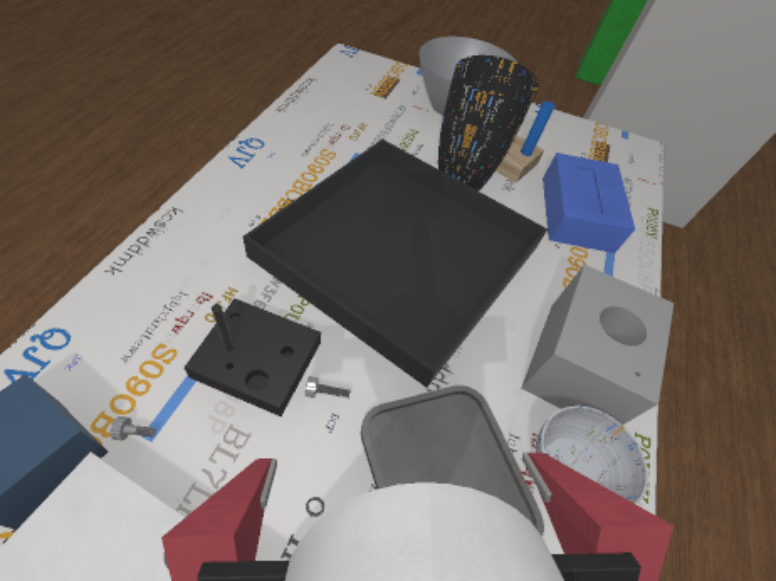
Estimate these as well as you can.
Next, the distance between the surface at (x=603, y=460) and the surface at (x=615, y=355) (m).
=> 0.097
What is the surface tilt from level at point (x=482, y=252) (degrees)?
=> 0
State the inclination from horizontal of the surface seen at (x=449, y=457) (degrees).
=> 0
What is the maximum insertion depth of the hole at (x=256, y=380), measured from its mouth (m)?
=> 0.011
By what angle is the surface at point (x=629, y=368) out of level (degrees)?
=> 2
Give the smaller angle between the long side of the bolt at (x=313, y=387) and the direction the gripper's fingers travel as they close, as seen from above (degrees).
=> 10
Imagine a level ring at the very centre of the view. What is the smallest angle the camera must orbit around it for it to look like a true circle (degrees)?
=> 39
